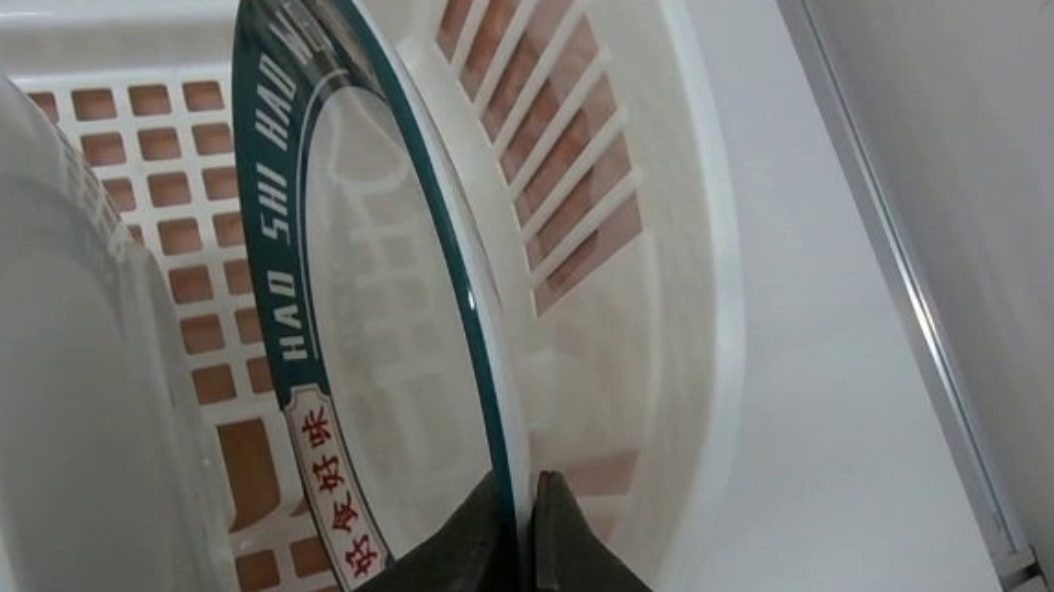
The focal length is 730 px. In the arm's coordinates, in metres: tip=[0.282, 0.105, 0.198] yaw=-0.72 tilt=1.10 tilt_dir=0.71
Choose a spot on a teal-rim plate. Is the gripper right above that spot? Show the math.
Teal-rim plate: pixel (392, 330)
Where the gripper would land: (433, 523)
Error right in the picture: about -0.026 m
Error up in the picture: about 0.051 m
Picture right, in the arm's axes = (cos(yaw), sin(yaw)) = (cos(-0.72), sin(-0.72)) = (0.752, -0.659)
Picture up, in the arm's axes = (-sin(yaw), cos(yaw)) = (0.659, 0.752)
Move = error right * picture right + error up * picture up = -0.026 * (0.752, -0.659) + 0.051 * (0.659, 0.752) = (0.014, 0.055) m
Target = tip + move = (0.282, 0.105) + (0.014, 0.055) = (0.296, 0.160) m
Length of the move = sqrt(0.014^2 + 0.055^2) = 0.057 m
Lined up (within 0.02 m)? 0.057 >= 0.02, so no
